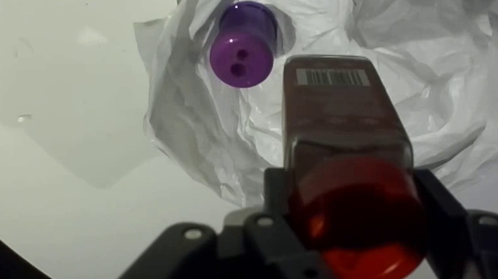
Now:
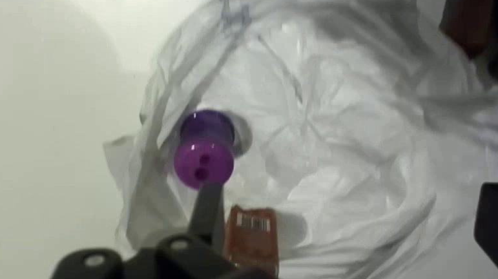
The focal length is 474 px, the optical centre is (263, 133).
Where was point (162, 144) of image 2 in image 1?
[195, 33]
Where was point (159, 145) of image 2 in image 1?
[191, 33]
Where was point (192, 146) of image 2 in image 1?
[231, 39]
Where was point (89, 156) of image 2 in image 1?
[122, 37]
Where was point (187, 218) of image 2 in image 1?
[218, 115]
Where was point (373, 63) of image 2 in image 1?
out of view
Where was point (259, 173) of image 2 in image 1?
hidden
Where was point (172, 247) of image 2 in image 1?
on the gripper
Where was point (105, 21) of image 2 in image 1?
out of view
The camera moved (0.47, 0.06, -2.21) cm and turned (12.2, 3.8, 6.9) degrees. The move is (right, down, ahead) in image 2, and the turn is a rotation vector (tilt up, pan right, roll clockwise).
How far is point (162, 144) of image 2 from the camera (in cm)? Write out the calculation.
In image 1: (195, 33)
Lens distortion: small
Corrected for the turn = (195, 33) rotated by (-12.2, -3.8, -6.9) degrees = (159, 145)
Disparity in x = 159 - 162 = -3 px, too small to triangulate
Estimated depth ~ 35.0 cm
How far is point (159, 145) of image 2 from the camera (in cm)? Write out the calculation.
In image 1: (191, 33)
Lens distortion: small
Corrected for the turn = (191, 33) rotated by (-12.2, -3.8, -6.9) degrees = (155, 146)
Disparity in x = 155 - 159 = -4 px, too small to triangulate
Estimated depth ~ 34.3 cm
